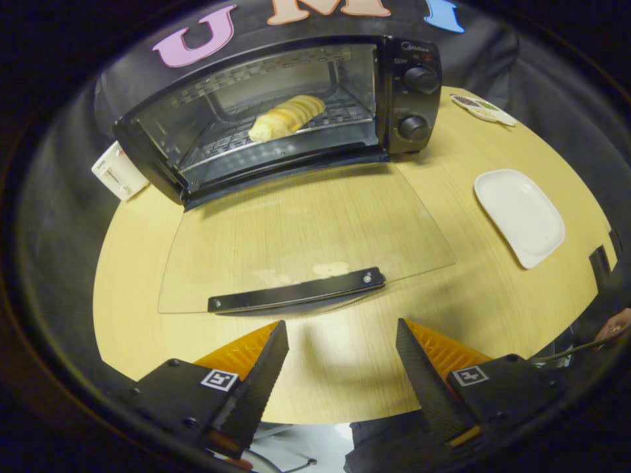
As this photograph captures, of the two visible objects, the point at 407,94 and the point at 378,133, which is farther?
the point at 378,133

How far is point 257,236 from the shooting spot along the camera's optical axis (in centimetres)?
23.4

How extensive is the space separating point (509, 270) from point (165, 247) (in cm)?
43.6

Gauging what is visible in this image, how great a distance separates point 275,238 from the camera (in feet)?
0.746

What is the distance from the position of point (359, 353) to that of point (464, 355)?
0.095 meters

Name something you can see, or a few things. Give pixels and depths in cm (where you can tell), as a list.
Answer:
- white rectangular plate (518,217): 17.3 cm
- pale golden bread roll (288,116)
- wooden table (128,276)
- small flat card (483,108): 32.4 cm
- black handle (298,289): 17.0 cm

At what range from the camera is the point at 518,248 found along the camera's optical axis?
0.153 meters

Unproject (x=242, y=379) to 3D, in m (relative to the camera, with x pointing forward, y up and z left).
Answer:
(0.070, -0.070, 0.035)

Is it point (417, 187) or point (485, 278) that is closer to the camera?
point (485, 278)

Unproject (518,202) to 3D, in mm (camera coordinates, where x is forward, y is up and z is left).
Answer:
(182, 56, -258)

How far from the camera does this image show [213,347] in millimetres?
176

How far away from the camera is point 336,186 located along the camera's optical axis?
251 millimetres

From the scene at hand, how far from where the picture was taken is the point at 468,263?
169 millimetres

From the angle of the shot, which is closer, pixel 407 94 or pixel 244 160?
pixel 407 94

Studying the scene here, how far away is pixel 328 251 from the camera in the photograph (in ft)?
0.675

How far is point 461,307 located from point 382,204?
0.147 metres

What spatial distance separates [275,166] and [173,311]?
0.771ft

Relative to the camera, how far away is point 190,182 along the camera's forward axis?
0.247 metres
